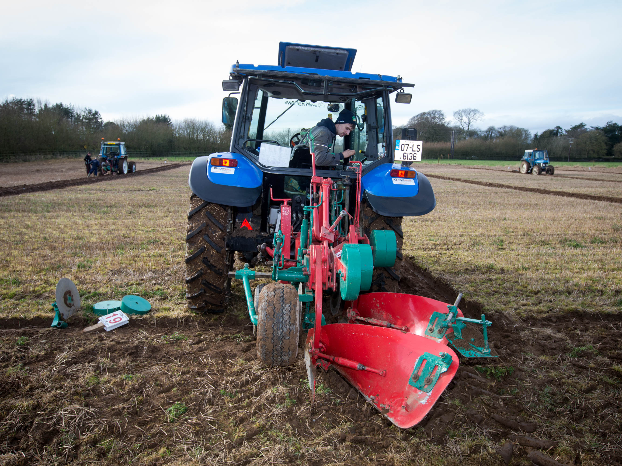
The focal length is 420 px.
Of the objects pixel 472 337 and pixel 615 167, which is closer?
pixel 472 337

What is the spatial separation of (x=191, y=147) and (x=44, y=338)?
1711 inches

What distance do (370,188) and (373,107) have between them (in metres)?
0.95

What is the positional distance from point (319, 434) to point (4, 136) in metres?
35.0

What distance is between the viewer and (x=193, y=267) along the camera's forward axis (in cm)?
346

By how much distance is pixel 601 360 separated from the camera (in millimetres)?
3032

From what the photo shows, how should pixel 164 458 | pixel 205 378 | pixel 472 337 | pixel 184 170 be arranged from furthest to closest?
pixel 184 170 → pixel 472 337 → pixel 205 378 → pixel 164 458

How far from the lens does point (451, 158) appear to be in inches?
1878

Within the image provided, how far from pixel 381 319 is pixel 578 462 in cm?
147

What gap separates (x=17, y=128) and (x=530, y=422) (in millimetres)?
36487

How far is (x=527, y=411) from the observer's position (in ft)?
7.91

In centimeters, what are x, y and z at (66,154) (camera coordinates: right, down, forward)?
(-2049, -656, 3494)

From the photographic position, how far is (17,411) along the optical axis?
2223 millimetres

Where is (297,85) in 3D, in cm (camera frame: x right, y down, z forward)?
(-12, -128, 361)

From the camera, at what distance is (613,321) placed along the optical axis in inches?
149

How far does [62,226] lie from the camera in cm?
728

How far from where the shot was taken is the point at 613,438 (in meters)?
2.19

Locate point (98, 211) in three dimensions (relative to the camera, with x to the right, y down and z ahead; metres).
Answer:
(-4.63, -0.47, 9.08)

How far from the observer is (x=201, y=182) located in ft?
11.5

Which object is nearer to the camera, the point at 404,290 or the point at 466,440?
the point at 466,440

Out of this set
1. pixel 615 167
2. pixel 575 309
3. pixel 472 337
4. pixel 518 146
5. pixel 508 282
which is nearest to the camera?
pixel 472 337

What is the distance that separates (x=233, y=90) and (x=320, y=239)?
6.95ft

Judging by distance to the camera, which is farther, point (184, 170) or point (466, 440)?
point (184, 170)
